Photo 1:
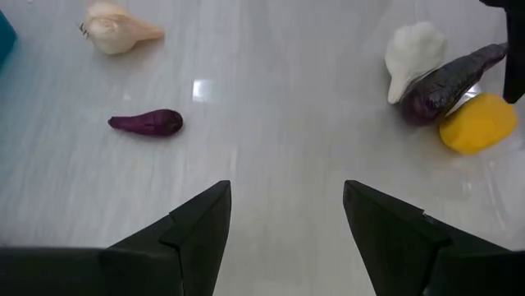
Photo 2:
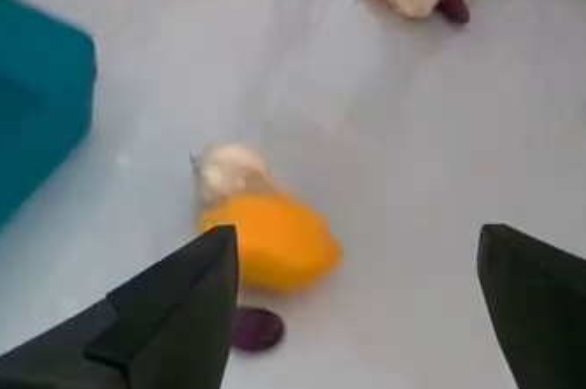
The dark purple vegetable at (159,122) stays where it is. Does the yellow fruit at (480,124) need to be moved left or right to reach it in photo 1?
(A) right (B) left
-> B
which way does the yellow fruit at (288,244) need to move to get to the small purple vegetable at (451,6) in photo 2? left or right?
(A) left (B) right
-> B
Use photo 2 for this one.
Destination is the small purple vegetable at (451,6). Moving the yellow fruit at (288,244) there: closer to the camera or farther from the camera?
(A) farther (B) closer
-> A
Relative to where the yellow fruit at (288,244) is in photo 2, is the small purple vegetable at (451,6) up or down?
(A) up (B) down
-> A
